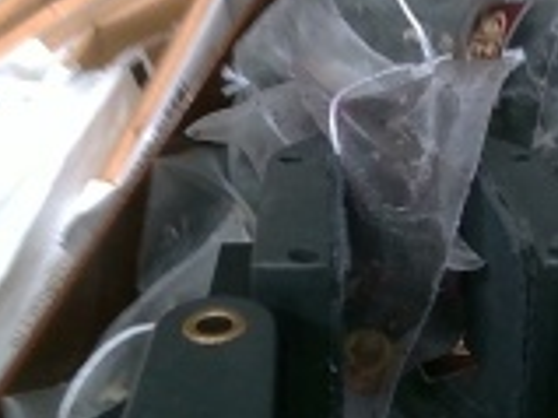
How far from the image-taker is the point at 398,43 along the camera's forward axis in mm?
127

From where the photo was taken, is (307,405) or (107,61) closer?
(307,405)

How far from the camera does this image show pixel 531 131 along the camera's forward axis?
129 millimetres

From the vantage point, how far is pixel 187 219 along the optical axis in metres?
0.132

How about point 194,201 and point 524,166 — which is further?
point 194,201

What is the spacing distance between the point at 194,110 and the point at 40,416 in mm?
55

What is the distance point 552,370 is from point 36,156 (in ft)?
0.300

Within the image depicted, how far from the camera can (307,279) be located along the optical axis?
0.247ft

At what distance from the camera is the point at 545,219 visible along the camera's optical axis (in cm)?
8.0

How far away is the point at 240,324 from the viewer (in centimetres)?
7.1

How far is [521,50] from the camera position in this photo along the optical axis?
13.1 centimetres

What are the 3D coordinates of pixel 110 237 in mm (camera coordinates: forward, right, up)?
(126, -27, -4)

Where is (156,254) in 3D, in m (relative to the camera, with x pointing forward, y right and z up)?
(0.133, -0.021, -0.008)

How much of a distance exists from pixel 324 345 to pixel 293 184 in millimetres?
21

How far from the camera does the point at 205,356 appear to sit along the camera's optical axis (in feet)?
0.218

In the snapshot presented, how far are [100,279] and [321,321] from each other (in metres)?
0.061

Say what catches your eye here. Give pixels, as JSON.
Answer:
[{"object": "mesh tea bag", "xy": [415, 145]}]
